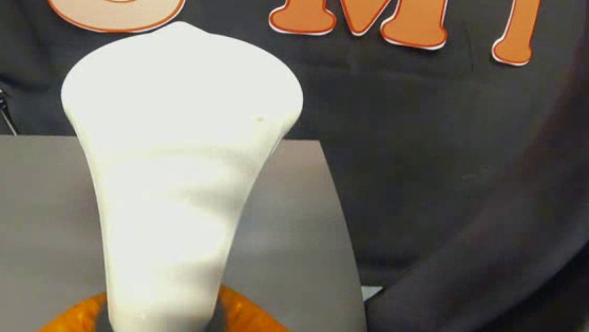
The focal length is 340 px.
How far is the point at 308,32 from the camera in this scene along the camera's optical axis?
1.944 ft

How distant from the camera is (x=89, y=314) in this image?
10.0 cm

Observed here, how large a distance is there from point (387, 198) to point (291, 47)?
0.533 m

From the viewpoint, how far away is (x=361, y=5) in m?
0.553

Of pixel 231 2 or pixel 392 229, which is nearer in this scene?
pixel 231 2

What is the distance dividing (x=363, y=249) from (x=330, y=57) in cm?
73.3

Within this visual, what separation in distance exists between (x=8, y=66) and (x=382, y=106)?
849mm

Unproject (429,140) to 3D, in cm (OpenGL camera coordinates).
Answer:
(33.8, 6.1, -77.9)

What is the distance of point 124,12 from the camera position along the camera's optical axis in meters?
0.522

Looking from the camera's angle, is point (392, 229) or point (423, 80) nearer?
point (423, 80)

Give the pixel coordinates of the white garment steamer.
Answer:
(176, 182)

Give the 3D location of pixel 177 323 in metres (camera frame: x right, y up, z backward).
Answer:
(-0.034, -0.062, -0.099)

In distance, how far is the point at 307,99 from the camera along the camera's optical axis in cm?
70.2

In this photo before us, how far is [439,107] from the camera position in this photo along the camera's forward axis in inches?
28.16

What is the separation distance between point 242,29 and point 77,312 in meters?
0.599

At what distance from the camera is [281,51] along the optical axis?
62.2cm

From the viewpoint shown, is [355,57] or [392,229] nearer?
[355,57]

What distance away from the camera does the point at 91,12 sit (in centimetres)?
50.8
